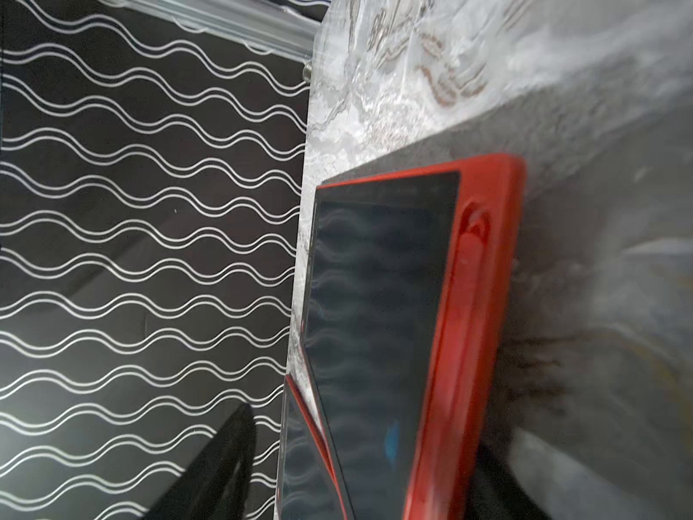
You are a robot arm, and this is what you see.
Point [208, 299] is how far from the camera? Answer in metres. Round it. 0.38
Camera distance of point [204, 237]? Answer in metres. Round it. 0.37
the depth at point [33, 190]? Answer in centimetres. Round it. 31
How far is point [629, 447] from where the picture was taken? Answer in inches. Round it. 2
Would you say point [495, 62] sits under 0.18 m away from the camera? yes
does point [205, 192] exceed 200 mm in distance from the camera yes
